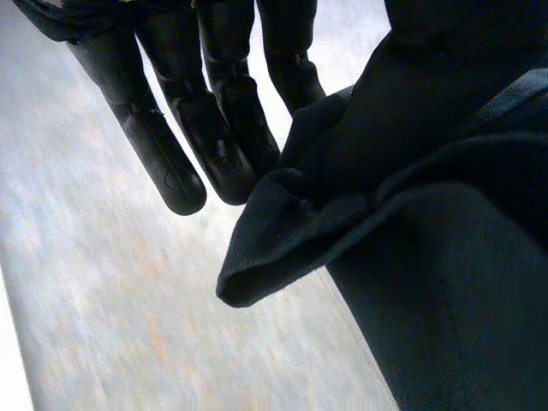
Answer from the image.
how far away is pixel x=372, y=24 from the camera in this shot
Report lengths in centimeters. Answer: 103.0
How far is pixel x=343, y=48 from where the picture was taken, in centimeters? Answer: 98.2
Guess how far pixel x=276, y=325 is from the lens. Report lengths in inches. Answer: 25.9
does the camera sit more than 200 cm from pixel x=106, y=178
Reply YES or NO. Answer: NO
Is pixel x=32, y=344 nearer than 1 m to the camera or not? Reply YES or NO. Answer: YES
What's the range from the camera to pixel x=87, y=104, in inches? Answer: 34.8
